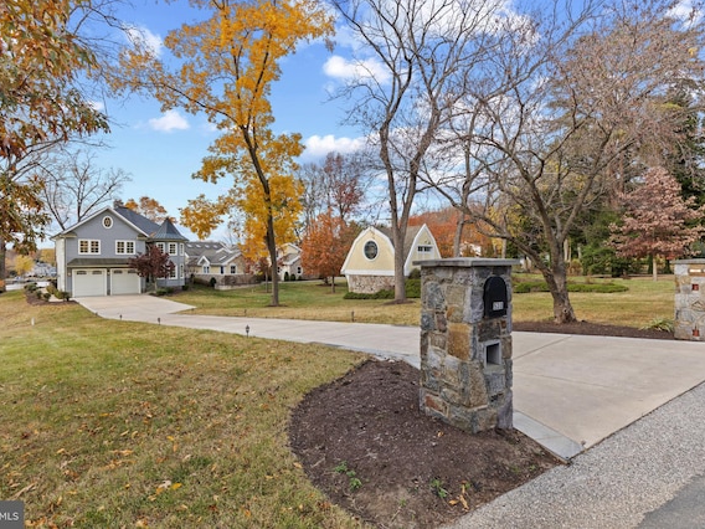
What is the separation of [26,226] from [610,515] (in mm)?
4879

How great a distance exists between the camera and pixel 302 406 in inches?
165

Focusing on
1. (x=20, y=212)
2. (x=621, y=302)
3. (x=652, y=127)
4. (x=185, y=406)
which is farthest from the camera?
(x=621, y=302)

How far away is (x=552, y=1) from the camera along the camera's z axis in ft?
23.7

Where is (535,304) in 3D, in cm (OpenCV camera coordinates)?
(651, 144, 1397)

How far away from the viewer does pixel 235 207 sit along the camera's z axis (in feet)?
54.5

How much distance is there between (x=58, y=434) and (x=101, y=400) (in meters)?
0.89

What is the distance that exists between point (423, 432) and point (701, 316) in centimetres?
651

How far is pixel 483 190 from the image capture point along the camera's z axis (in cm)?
1178

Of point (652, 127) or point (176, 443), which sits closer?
point (176, 443)

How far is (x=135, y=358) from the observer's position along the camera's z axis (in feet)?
21.4

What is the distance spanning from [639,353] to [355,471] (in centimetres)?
551

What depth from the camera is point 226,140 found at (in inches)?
609

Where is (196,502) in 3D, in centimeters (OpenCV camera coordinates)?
(-105, 159, 251)

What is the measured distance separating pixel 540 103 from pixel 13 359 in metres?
11.0

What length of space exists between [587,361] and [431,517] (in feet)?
14.5

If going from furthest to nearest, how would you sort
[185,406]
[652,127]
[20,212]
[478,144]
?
[478,144], [652,127], [185,406], [20,212]

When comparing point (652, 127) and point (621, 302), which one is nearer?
point (652, 127)

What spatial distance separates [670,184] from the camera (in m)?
22.8

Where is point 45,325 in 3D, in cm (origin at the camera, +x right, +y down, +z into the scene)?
(-1093, 218, 1308)

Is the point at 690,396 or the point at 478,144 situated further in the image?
the point at 478,144

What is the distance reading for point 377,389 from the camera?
174 inches

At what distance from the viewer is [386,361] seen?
583 cm
